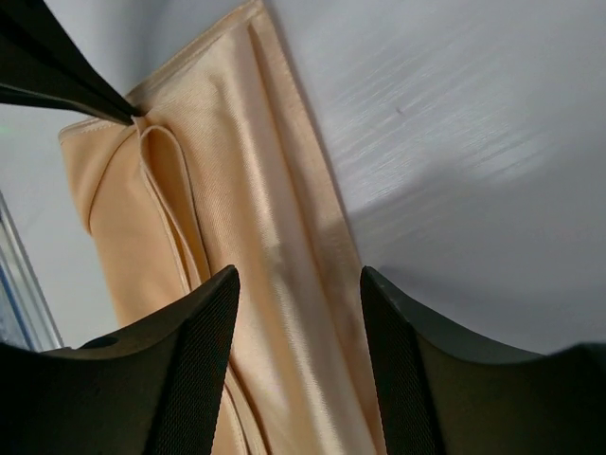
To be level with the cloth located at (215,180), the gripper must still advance 0.054 meters.
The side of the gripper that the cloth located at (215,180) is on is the left.
